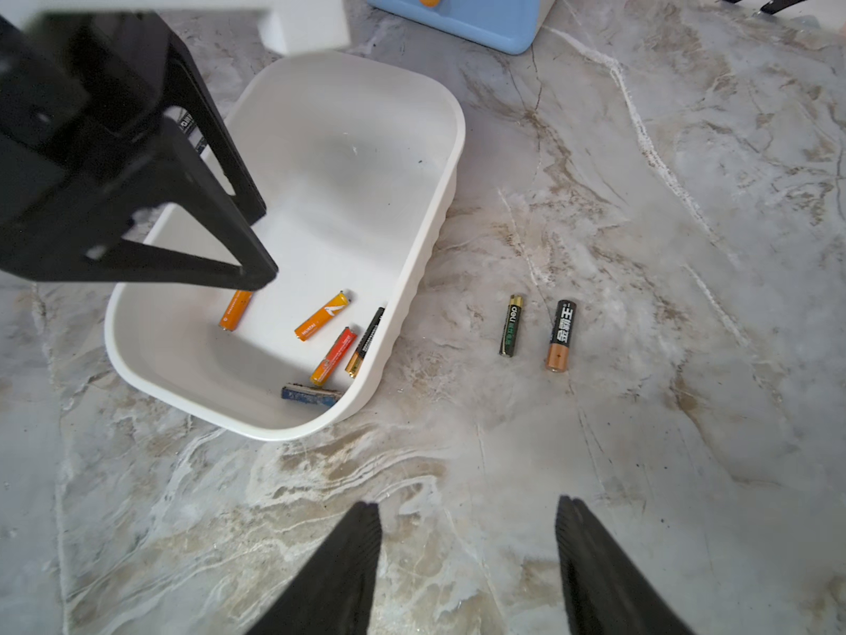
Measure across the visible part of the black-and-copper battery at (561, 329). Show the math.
True size ≈ 4.9 cm
Edge pixels: (555, 371), (566, 300)
Size in pixels = sqrt((566 - 555)^2 + (371 - 300)^2) = 72 px
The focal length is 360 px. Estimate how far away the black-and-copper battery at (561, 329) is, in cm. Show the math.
Distance = focal length * true size / size in pixels = 360 * 4.9 / 72 = 24.5 cm
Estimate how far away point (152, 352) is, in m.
0.220
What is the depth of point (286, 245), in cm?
28.9
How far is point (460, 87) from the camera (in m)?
0.337
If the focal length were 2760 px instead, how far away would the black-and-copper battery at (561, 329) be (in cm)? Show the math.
Distance = focal length * true size / size in pixels = 2760 * 4.9 / 72 = 187.8 cm
